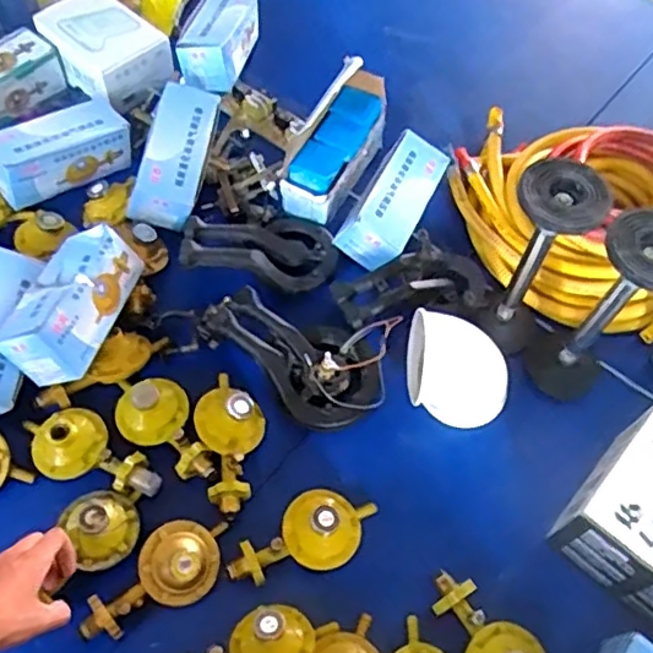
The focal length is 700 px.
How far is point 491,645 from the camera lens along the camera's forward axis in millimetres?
705

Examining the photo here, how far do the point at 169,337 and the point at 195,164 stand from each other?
24.3cm

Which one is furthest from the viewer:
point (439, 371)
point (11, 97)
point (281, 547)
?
point (11, 97)

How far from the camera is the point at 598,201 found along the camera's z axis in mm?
720

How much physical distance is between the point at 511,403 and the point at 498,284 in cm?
16.8

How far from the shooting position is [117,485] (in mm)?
784

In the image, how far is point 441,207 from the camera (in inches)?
38.72

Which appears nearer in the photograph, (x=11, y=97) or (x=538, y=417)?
(x=538, y=417)

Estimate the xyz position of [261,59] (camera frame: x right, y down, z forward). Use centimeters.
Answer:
(-11.7, -48.1, 125.8)

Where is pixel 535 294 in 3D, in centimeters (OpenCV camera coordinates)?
(27.3, -4.2, 91.4)

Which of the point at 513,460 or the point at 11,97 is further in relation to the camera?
the point at 11,97

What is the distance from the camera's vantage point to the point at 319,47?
1276 mm

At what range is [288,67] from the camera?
4.129ft

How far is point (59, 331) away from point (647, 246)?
616 mm

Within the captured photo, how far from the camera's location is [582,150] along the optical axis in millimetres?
990

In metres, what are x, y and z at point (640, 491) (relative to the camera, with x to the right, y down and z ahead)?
(0.322, 0.170, 0.721)

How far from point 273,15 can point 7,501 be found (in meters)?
0.966

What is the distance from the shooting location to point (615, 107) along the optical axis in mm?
1210

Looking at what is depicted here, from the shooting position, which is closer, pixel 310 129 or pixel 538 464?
pixel 538 464

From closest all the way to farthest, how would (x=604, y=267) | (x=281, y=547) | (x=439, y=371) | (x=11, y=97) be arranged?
1. (x=281, y=547)
2. (x=439, y=371)
3. (x=604, y=267)
4. (x=11, y=97)

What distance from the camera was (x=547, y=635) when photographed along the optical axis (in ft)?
2.451

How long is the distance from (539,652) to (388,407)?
31.3 cm

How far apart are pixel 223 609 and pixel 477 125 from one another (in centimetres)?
84.2
